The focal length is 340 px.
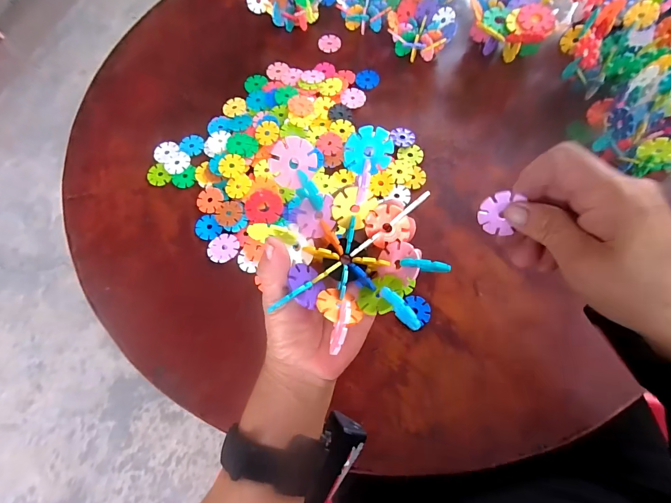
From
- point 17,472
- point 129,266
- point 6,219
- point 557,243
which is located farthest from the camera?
point 6,219

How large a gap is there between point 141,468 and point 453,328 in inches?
33.16

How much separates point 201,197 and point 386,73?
0.300m

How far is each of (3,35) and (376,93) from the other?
155.0 cm

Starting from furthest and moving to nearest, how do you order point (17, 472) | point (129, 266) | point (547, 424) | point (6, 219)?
point (6, 219) > point (17, 472) > point (129, 266) > point (547, 424)

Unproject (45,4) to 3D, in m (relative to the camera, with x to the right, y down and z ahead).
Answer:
(-1.111, -0.947, 1.311)

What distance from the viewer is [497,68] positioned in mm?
471

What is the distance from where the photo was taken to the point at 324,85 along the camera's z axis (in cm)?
45.6

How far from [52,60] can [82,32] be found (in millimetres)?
128

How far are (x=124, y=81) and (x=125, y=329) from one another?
0.346 meters

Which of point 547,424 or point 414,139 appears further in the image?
point 414,139

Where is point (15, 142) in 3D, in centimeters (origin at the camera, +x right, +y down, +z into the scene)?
(-98.3, -33.4, 105.3)

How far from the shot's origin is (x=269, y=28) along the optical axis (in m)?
0.509

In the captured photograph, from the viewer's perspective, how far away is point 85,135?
1.463 ft

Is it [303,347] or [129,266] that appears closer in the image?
[303,347]

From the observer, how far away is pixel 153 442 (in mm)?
818

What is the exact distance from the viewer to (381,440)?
0.313m

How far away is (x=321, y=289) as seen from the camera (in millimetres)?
233

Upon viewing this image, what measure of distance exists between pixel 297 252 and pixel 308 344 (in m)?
0.064

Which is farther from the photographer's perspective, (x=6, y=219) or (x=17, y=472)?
(x=6, y=219)

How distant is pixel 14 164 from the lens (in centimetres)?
103.8

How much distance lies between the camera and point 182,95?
464 mm

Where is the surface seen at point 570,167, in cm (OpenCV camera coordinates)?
(12.7, -4.6, 18.5)
